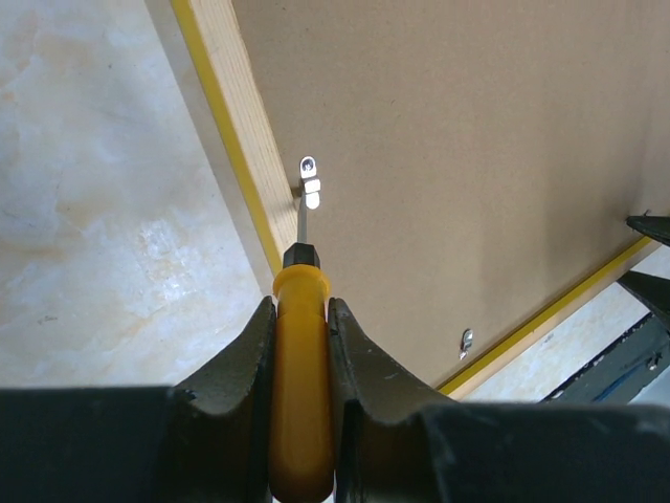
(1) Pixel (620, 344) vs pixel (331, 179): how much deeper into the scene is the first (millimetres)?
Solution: 279 mm.
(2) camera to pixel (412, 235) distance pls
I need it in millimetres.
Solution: 257 mm.
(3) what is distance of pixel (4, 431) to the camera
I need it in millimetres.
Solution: 31 mm.
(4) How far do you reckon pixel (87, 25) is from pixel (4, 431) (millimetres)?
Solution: 159 mm.
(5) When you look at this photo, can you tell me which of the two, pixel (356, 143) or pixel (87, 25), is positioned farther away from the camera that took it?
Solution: Pixel (356, 143).
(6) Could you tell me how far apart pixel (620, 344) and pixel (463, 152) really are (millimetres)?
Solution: 365 mm.
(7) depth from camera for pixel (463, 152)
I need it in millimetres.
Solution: 255 mm.
